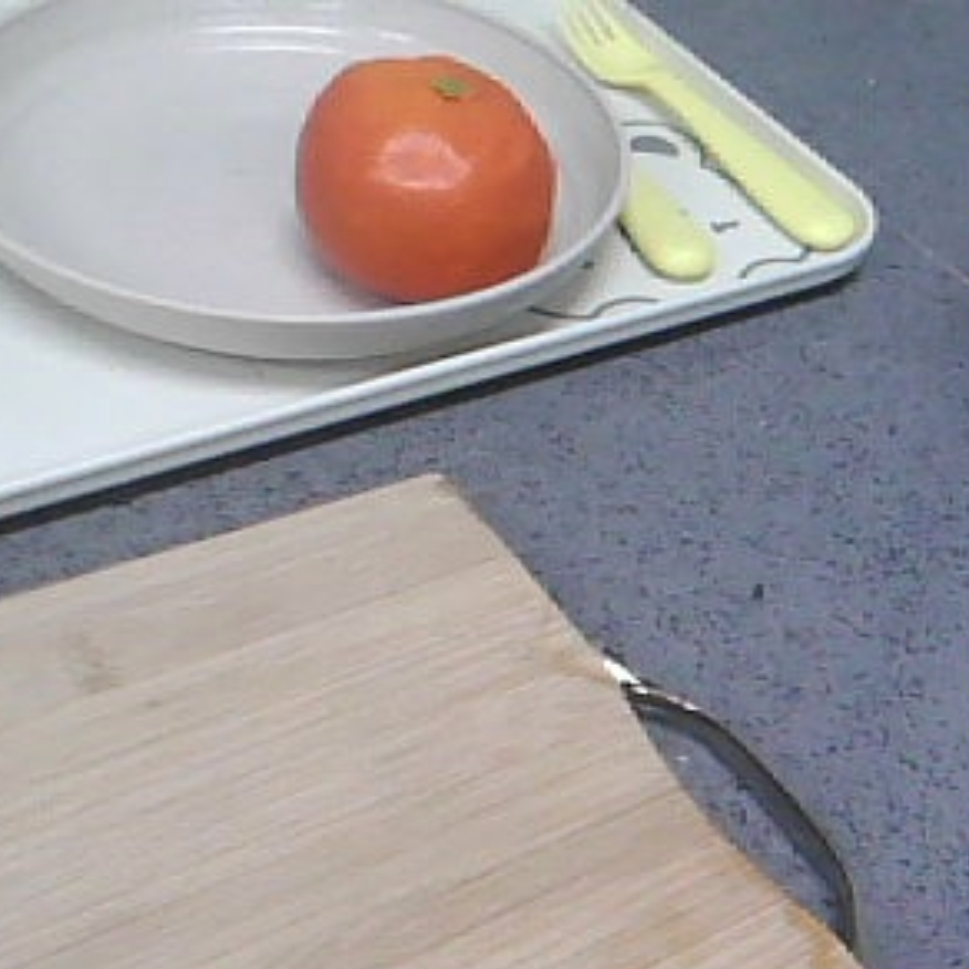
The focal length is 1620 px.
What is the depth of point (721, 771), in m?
0.36
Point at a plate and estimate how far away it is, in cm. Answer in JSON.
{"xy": [107, 134], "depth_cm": 50.7}
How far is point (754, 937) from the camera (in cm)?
31.8
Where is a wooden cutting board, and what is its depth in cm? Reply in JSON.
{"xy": [114, 930], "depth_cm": 30.1}
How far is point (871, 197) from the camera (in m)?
0.56
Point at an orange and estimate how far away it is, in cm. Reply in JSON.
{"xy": [423, 164], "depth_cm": 42.3}
